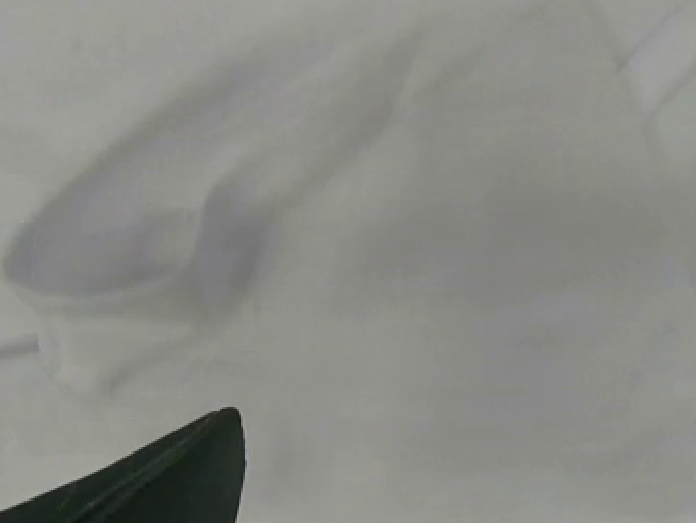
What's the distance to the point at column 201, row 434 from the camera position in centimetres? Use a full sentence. Looking through the camera, the point at column 201, row 434 is about 13.3 cm away.
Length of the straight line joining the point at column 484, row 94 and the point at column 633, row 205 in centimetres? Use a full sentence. The 3D distance between the point at column 484, row 94 and the point at column 633, row 205 comes to 5.1 cm.
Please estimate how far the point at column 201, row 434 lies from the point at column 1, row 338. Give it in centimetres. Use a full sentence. The vector from the point at column 201, row 434 to the point at column 1, row 338 has a length of 12.8 cm.
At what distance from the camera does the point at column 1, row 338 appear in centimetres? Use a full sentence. The point at column 1, row 338 has a depth from the camera of 23.9 cm.
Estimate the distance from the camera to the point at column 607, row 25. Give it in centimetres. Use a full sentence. The photo places the point at column 607, row 25 at a depth of 20.5 cm.
